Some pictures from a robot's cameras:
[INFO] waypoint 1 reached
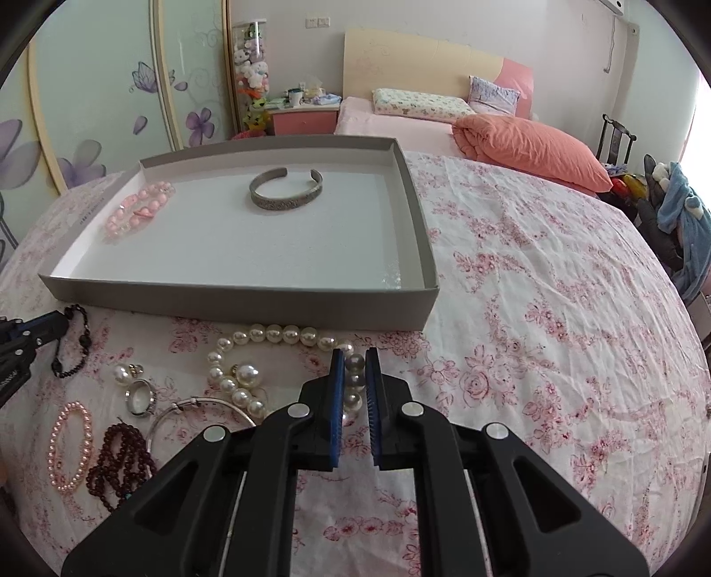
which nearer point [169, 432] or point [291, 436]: point [291, 436]
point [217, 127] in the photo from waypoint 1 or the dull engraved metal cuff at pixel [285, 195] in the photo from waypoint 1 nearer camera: dull engraved metal cuff at pixel [285, 195] in the photo from waypoint 1
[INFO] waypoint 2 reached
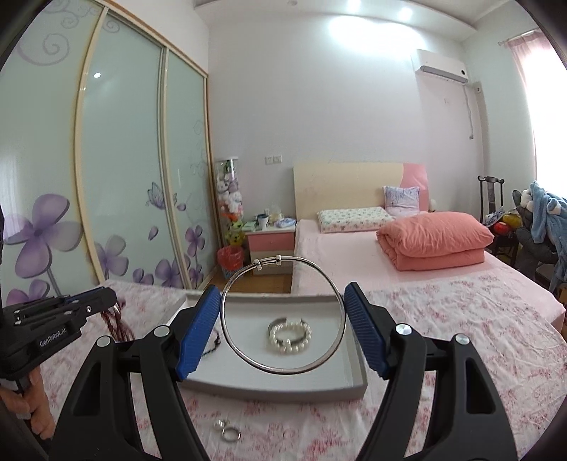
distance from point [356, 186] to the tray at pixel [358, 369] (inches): 81.9
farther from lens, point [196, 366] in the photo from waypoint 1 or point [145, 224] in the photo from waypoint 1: point [145, 224] in the photo from waypoint 1
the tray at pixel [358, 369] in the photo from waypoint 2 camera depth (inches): 9.1
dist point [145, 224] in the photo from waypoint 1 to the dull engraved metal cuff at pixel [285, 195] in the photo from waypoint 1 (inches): 5.7
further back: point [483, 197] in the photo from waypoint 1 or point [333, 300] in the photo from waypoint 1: point [483, 197] in the photo from waypoint 1
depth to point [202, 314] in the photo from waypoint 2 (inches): 3.5
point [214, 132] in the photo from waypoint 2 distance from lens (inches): 85.3
